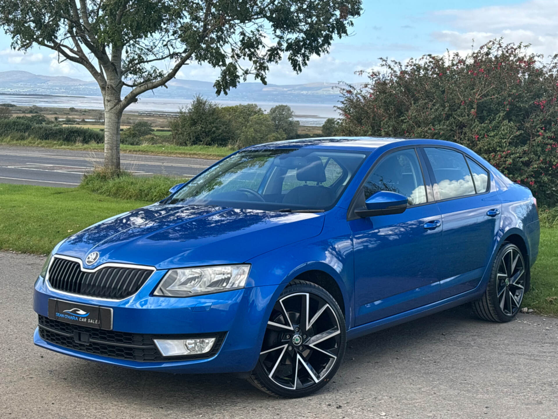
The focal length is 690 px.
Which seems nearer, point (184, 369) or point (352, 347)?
point (184, 369)

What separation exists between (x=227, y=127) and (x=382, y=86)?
25.5 m

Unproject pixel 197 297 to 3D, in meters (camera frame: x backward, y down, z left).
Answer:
(-3.96, 0.51, 0.47)

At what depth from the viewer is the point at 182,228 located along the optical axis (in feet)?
14.8

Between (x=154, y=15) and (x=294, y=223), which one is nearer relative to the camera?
(x=294, y=223)

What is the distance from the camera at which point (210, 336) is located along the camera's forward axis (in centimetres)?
400

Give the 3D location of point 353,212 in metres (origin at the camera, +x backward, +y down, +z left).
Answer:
(-4.87, 0.02, -0.53)

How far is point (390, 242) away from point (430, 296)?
0.77 metres

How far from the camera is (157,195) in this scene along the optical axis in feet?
51.4

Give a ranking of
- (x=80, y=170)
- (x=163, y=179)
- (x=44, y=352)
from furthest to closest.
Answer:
(x=80, y=170) > (x=163, y=179) > (x=44, y=352)

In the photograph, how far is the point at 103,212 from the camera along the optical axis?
12.8m

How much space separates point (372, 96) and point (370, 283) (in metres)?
11.5

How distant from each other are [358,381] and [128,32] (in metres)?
11.8

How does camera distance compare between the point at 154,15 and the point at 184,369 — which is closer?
the point at 184,369

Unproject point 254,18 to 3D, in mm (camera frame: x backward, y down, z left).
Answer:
(-15031, -4156, 534)

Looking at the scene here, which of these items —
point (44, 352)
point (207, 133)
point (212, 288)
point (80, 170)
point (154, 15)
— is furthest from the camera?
point (207, 133)

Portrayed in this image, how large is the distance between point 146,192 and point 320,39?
17.3 ft

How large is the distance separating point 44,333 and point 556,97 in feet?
39.0

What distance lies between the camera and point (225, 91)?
15.5 m

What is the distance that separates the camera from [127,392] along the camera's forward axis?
4.40m

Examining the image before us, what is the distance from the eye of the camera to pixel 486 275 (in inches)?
240

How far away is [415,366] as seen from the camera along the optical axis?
504 centimetres

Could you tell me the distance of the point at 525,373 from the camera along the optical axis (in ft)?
16.1
